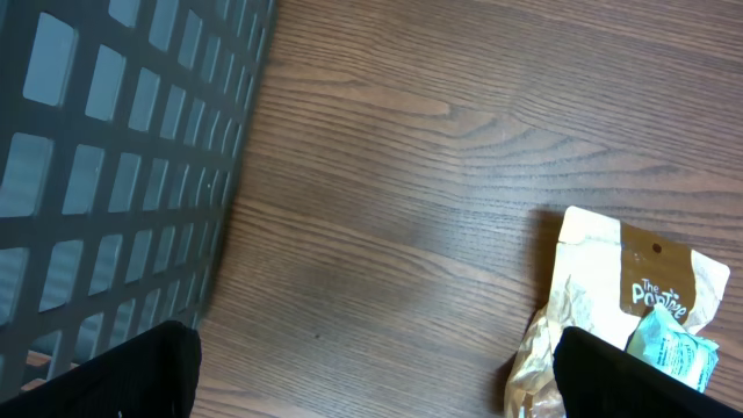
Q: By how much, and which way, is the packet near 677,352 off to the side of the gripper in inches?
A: Looks like 7.7 inches to the right.
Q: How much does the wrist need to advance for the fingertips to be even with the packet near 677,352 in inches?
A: Looks like 4.1 inches.
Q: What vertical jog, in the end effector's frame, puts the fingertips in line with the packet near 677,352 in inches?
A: Go 4.5 inches down.
